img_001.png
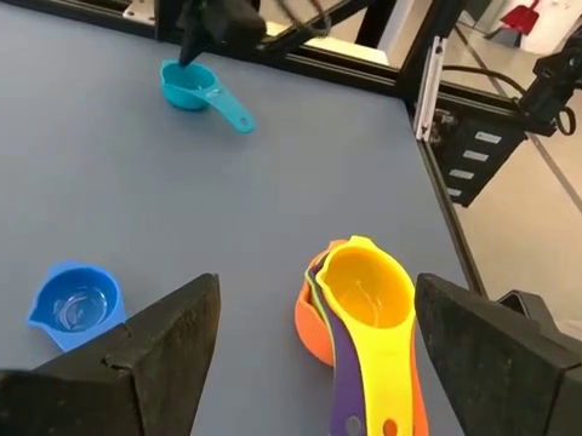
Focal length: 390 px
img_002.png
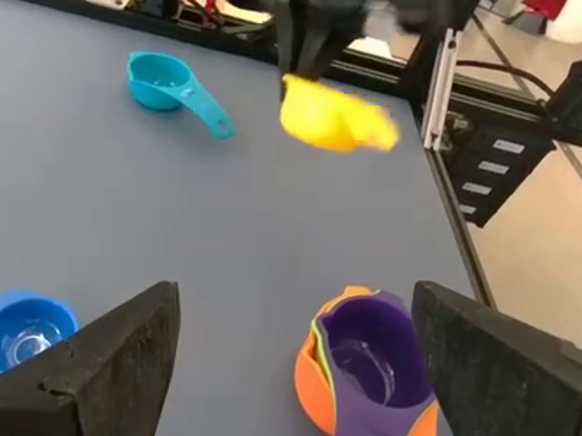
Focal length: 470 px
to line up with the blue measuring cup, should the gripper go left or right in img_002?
left
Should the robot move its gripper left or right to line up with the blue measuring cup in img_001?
left
